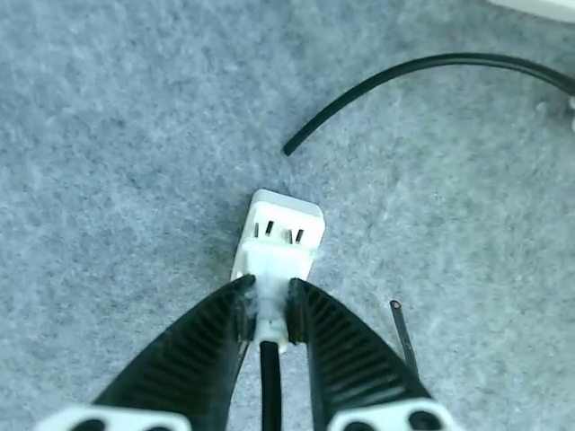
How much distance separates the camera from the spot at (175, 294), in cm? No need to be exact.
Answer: 18 cm
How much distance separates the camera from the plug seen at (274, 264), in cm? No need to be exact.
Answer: 13 cm
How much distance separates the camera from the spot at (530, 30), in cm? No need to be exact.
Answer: 16 cm
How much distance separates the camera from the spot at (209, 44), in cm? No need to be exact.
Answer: 15 cm
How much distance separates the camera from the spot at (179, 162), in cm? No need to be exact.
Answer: 16 cm
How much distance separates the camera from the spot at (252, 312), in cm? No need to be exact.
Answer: 12 cm
